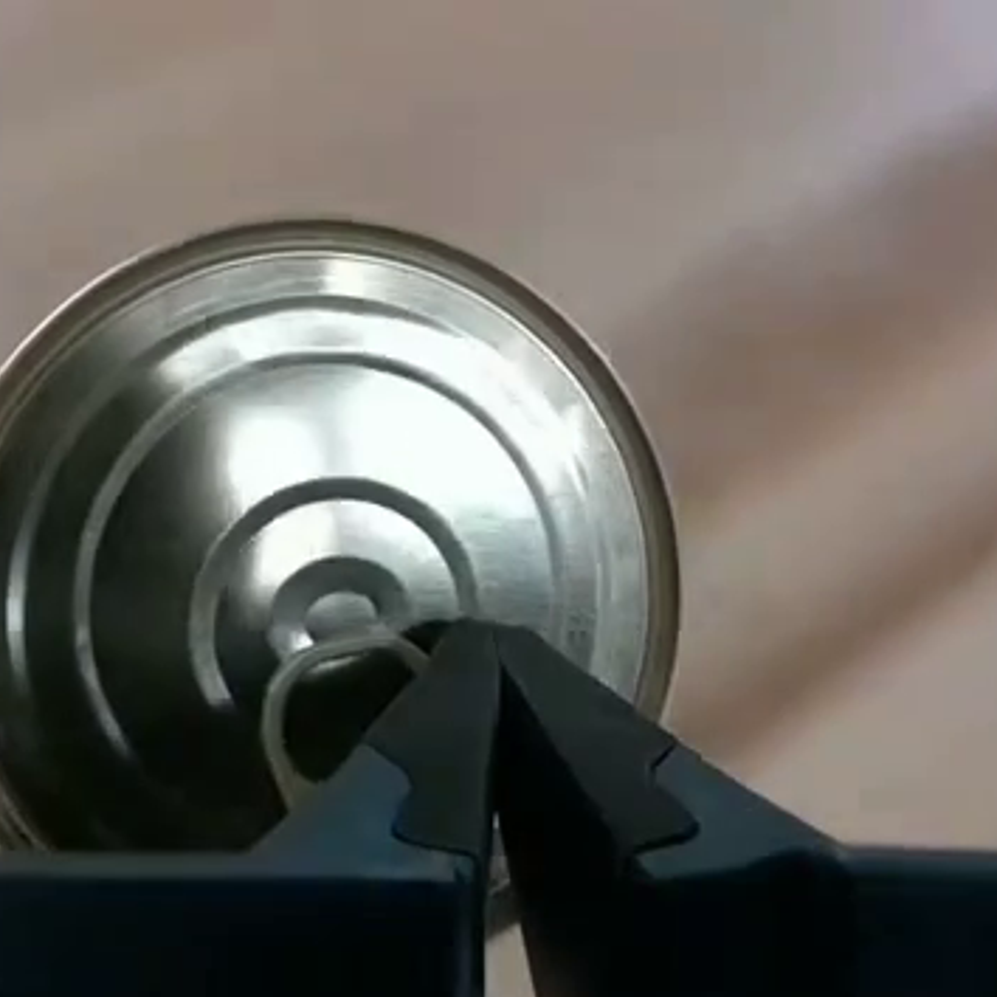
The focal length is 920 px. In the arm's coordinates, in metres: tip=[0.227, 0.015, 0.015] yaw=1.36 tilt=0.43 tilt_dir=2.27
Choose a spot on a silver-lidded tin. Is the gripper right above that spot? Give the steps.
Silver-lidded tin: at (297, 536)
Going straight down, the gripper lands at: (425, 638)
Error right in the image ~ -0.021 m
Error up in the image ~ 0.016 m
Image right, in the arm's axes = (cos(yaw), sin(yaw)) = (cos(1.36), sin(1.36)) = (0.209, 0.978)
Image up, in the arm's axes = (-sin(yaw), cos(yaw)) = (-0.978, 0.209)
Move = error right * image right + error up * image up = -0.021 * (0.209, 0.978) + 0.016 * (-0.978, 0.209) = (-0.020, -0.017) m
Goal = tip + move = (0.227, 0.015) + (-0.020, -0.017) = (0.207, -0.002) m
Length of the move = sqrt((-0.020)**2 + (-0.017)**2) = 0.026 m
Lined up (within 0.02 m)? 0.026 >= 0.02, so no
